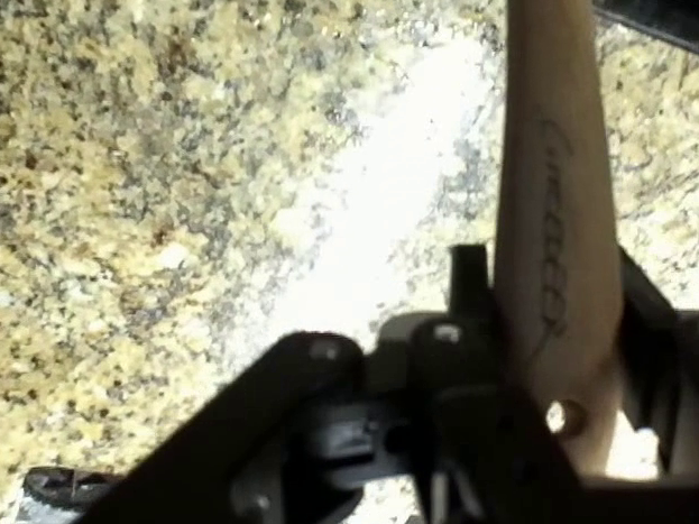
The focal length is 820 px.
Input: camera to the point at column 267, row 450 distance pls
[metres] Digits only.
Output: 0.101
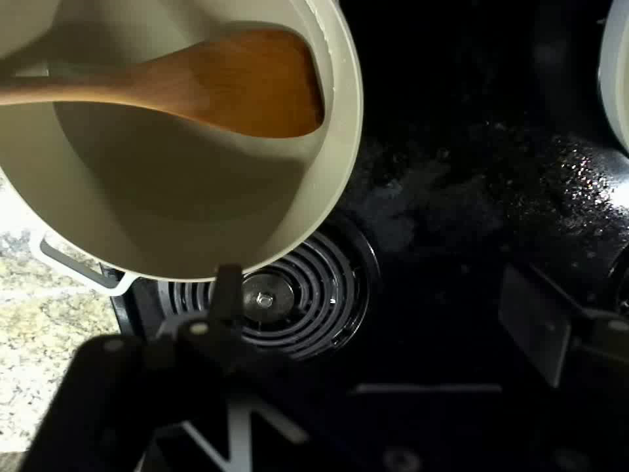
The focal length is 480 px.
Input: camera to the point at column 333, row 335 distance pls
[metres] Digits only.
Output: 0.531
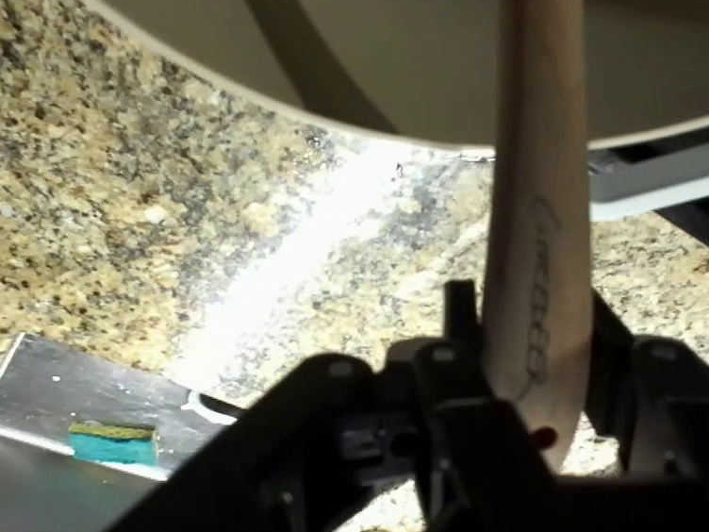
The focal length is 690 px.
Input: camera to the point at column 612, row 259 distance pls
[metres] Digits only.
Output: 0.443
